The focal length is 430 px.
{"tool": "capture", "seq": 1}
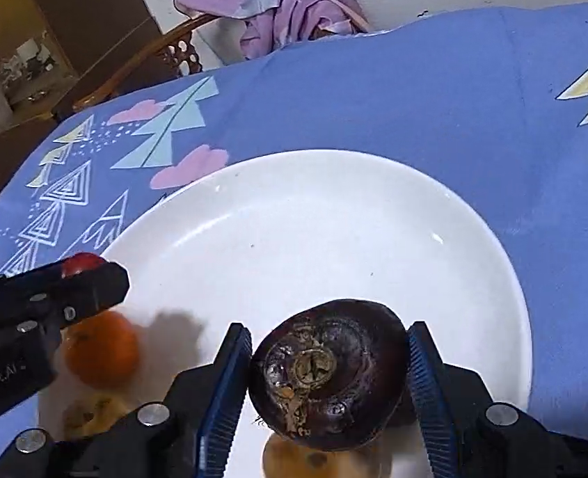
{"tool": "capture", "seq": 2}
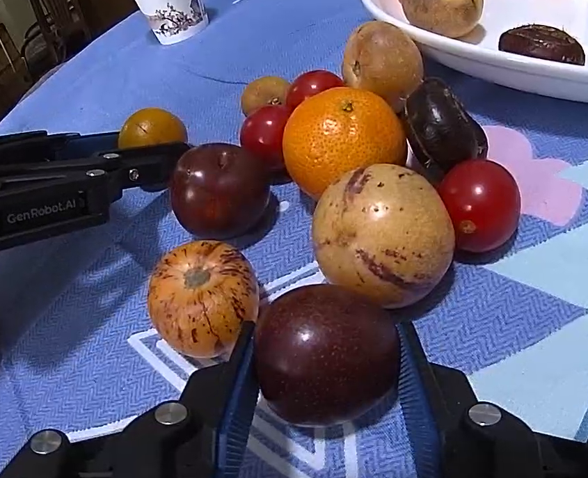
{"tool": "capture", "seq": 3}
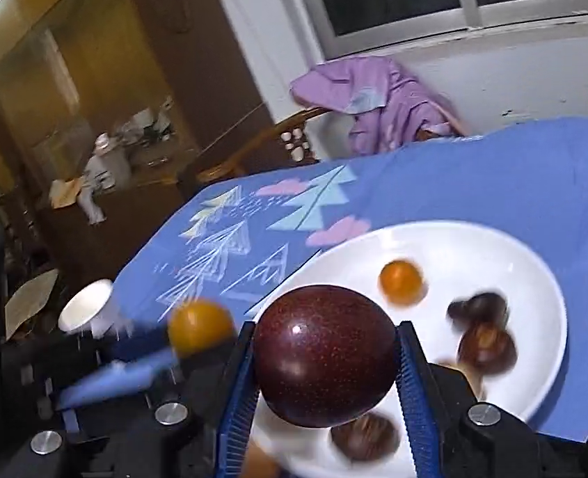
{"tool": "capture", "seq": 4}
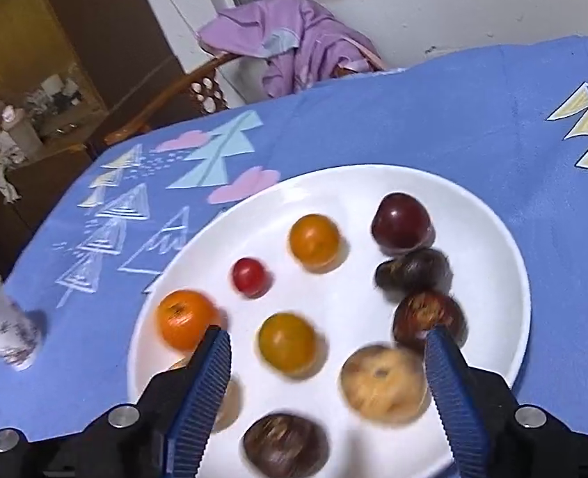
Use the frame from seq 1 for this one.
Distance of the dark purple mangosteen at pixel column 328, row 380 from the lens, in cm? Approx. 10.4 centimeters
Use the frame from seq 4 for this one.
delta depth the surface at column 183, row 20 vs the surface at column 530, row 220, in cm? Approx. 103.0 centimeters
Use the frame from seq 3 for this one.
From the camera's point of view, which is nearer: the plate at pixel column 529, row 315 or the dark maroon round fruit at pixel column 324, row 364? The dark maroon round fruit
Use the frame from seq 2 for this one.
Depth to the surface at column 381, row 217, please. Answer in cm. Approx. 11.5 centimeters
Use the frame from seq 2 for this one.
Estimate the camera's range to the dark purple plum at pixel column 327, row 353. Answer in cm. Approx. 9.9 centimeters
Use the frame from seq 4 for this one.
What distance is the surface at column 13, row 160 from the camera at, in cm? Approx. 121.9 centimeters
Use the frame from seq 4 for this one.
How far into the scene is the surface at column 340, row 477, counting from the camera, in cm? Approx. 19.6 centimeters
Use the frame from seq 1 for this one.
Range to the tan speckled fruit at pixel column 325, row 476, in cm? Approx. 13.6 centimeters
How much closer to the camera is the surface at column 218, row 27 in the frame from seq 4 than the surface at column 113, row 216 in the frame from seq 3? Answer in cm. 39.9 centimeters
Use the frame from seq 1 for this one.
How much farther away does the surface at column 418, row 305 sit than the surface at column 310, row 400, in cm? Approx. 9.9 centimeters
